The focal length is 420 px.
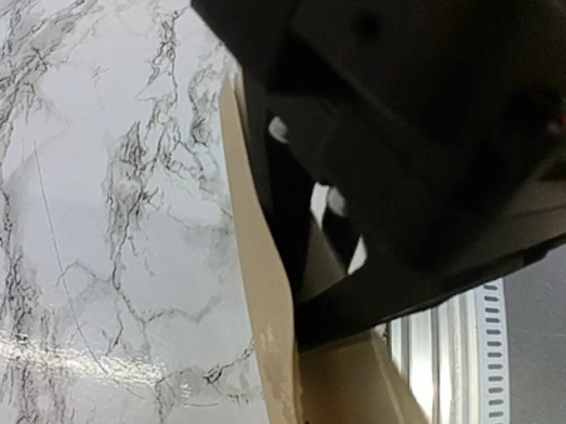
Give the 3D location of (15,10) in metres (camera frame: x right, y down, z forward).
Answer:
(-0.271, -0.205, 0.338)

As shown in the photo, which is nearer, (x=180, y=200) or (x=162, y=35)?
(x=180, y=200)

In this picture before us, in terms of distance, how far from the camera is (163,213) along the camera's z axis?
301 mm

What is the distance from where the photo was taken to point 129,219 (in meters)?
0.29

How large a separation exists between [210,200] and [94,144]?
10.4cm

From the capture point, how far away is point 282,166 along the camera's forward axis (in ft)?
0.32

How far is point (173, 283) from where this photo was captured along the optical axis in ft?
0.93

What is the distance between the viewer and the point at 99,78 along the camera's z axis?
0.33 metres

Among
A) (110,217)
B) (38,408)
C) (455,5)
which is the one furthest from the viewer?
(110,217)

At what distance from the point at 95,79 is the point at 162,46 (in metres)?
0.07

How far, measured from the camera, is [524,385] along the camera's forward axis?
32.5cm

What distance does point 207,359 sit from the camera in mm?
268

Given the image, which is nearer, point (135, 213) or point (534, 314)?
point (135, 213)

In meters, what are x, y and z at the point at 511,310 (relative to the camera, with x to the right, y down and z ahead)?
(0.216, 0.092, 0.352)

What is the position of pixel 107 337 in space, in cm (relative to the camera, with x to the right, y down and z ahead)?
(-11.7, 8.2, 25.6)

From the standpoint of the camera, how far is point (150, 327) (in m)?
0.27

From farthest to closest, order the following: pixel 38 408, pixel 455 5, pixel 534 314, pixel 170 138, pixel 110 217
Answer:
pixel 534 314 > pixel 170 138 > pixel 110 217 > pixel 38 408 > pixel 455 5

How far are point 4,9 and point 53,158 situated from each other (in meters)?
0.20

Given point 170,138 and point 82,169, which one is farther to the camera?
point 170,138

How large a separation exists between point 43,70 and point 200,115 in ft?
0.50

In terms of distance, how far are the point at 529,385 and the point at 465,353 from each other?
0.285 feet

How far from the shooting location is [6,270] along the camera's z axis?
0.829ft

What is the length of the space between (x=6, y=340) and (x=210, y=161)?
0.20 metres
